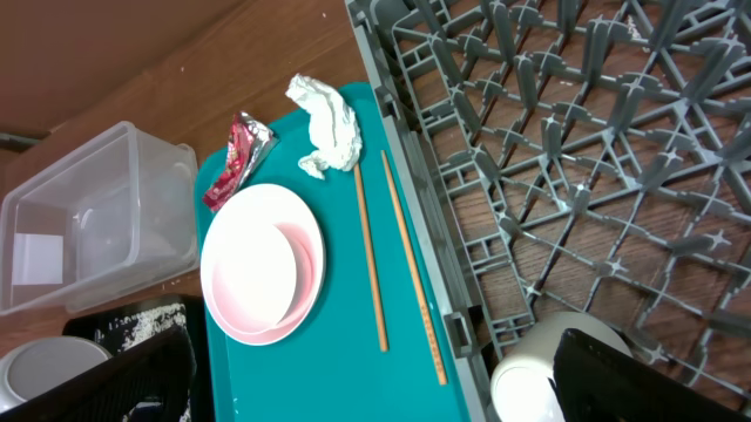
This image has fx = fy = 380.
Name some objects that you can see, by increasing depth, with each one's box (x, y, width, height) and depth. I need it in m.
white cup: [490, 312, 141, 110], 0.224 m
gray plastic dish rack: [345, 0, 406, 421], 0.326 m
white cup: [0, 336, 111, 77], 0.341 m
wooden chopstick: [381, 151, 66, 235], 0.361 m
teal tray: [195, 83, 273, 339], 0.403 m
crumpled white tissue: [285, 74, 78, 105], 0.420 m
white plate: [201, 184, 124, 162], 0.449 m
red snack wrapper: [203, 113, 73, 99], 0.472 m
black tray: [62, 294, 153, 128], 0.593 m
clear plastic container: [0, 122, 198, 193], 0.618 m

